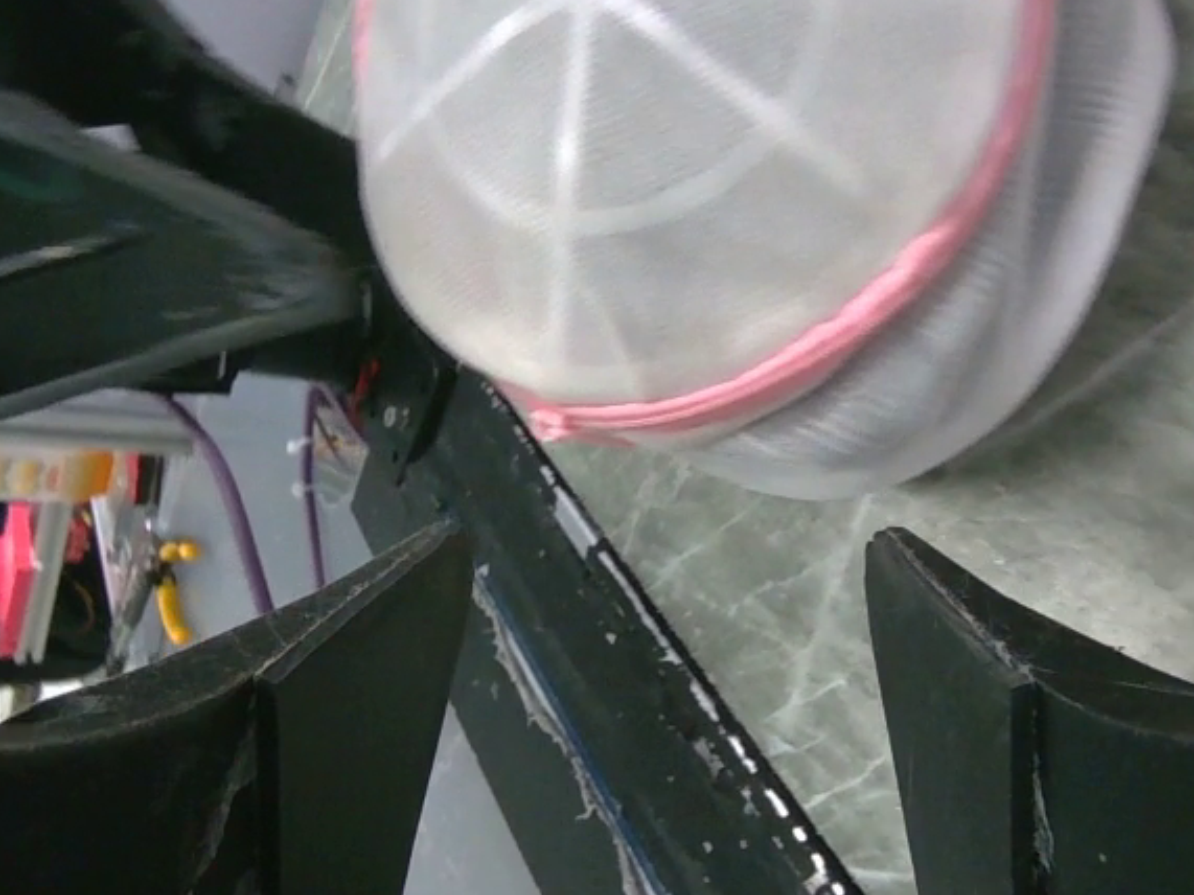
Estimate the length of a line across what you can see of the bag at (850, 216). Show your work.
Actual span ≈ 15.6 cm
Endpoints: (369, 216), (1123, 216)
Apparent span = 1123 − 369 = 754 px
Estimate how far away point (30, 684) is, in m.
1.323
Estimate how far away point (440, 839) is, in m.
0.391
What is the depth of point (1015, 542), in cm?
21.6
